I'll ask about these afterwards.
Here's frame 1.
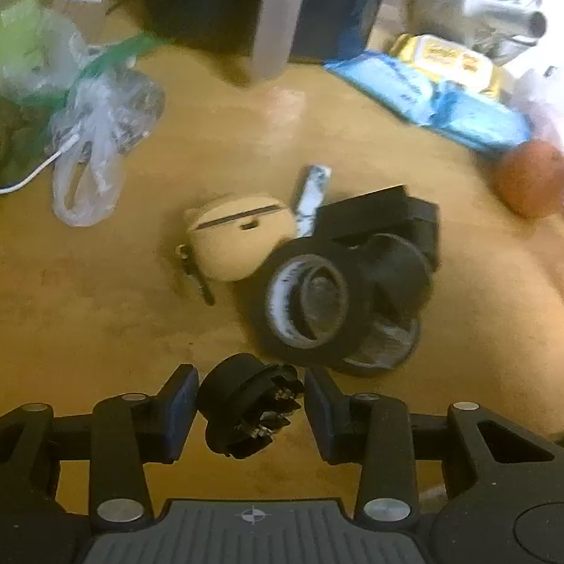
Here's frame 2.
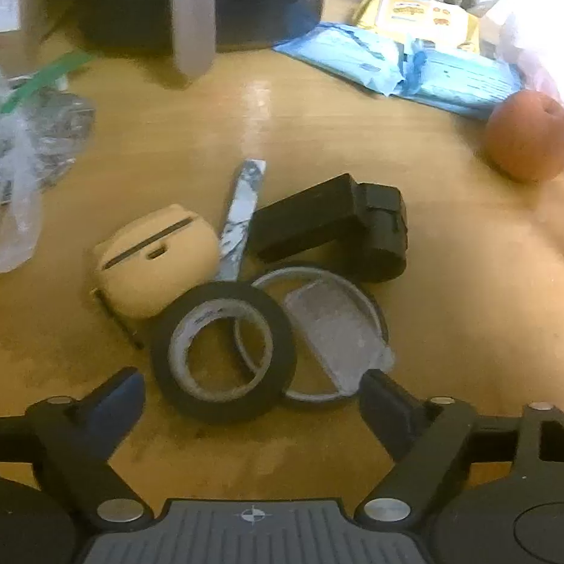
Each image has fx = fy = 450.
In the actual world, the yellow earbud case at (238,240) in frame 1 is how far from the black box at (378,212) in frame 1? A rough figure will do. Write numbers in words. ten centimetres
